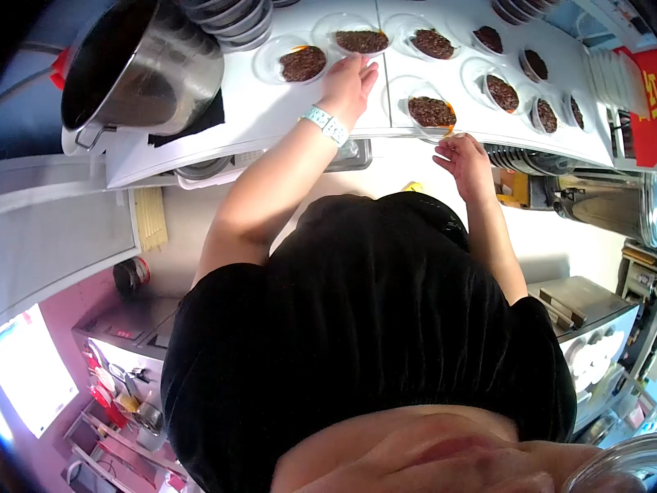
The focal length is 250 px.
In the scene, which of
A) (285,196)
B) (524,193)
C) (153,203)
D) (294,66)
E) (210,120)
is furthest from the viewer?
(153,203)

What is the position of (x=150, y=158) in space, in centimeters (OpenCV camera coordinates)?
(-39.6, -19.3, 43.2)

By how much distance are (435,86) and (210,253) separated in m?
0.444

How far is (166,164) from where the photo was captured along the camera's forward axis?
44.1cm

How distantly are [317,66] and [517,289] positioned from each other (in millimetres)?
504

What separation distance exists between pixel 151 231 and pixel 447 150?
1.575 m

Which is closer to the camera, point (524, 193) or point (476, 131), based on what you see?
point (476, 131)

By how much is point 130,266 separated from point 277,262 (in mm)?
1734

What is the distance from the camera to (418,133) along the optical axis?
0.379 m

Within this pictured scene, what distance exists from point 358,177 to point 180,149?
1.117 meters

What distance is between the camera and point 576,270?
49.95 inches

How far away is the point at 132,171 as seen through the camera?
1.463 ft

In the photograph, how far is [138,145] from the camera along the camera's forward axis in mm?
424

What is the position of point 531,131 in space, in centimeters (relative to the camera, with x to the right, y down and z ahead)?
(40.5, -23.7, 34.8)

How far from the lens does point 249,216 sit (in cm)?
29.6

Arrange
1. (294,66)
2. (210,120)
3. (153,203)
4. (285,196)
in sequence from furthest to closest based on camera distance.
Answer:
1. (153,203)
2. (210,120)
3. (294,66)
4. (285,196)

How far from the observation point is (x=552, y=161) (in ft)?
1.682

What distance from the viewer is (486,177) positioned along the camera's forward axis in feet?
1.018

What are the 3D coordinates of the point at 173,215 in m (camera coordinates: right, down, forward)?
(-1.048, -0.210, 1.460)

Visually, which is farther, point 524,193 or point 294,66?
point 524,193

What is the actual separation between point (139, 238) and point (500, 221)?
162.2 cm

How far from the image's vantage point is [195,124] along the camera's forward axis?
0.405m
